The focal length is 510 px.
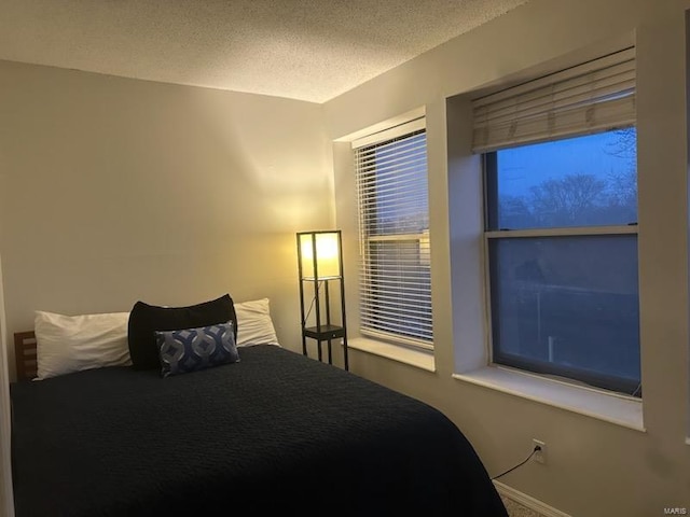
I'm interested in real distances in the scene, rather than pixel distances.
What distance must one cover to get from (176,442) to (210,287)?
168 centimetres

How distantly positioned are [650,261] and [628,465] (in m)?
0.81

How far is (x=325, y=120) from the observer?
376 cm

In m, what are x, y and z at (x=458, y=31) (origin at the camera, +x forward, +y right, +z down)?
(2.53, 0.57, -1.13)

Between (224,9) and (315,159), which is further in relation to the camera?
(315,159)

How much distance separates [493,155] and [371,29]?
36.7 inches

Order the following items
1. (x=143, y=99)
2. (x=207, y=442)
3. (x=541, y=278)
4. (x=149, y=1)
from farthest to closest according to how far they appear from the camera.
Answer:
(x=143, y=99)
(x=541, y=278)
(x=149, y=1)
(x=207, y=442)

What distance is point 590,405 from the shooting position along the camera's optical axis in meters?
2.16

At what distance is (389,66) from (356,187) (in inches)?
39.0

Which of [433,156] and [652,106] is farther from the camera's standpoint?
[433,156]

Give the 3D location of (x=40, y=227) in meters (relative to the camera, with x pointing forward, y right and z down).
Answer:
(2.77, -1.67, -0.17)

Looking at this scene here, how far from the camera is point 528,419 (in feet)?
7.72

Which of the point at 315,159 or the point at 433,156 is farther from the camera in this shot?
the point at 315,159

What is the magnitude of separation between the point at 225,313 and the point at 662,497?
2207 mm

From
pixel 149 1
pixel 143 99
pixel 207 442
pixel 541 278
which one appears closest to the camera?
pixel 207 442

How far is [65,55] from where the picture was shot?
2648 mm

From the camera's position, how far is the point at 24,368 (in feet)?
8.82

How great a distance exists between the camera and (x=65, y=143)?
9.34ft

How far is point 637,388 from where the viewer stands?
7.13ft

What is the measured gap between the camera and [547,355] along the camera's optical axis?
2.54 m

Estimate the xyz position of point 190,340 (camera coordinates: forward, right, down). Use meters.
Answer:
(2.60, -0.80, 0.42)

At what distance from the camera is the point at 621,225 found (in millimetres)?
2164

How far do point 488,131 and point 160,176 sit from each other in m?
1.97
